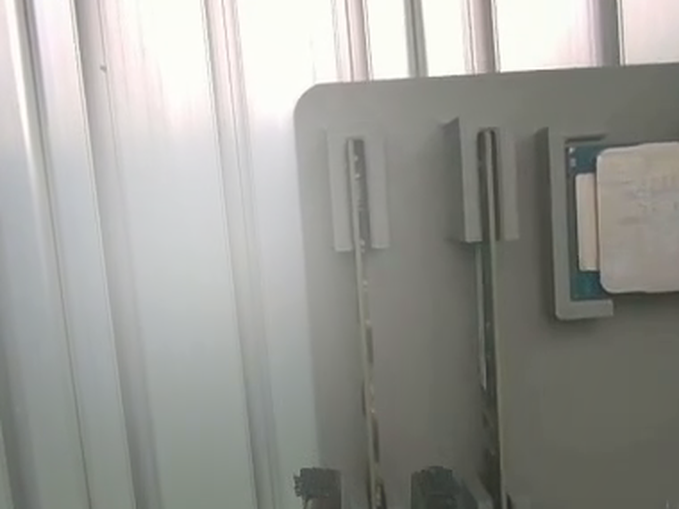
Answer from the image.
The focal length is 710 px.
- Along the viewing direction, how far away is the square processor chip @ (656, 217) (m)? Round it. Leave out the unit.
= 0.21
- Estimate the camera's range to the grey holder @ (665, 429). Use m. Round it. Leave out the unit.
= 0.22
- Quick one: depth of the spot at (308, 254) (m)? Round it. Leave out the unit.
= 0.22
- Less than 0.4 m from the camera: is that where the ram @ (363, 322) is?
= yes
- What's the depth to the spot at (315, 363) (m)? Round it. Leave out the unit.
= 0.22
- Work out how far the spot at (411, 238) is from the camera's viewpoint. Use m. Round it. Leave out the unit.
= 0.22
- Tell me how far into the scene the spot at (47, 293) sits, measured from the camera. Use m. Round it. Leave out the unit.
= 0.22
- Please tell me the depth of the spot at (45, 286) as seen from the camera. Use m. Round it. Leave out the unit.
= 0.22
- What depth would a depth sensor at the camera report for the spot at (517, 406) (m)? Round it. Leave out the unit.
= 0.22
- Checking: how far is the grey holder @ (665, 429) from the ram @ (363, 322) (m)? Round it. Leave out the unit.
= 0.11
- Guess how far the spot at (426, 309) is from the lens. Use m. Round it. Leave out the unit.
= 0.22
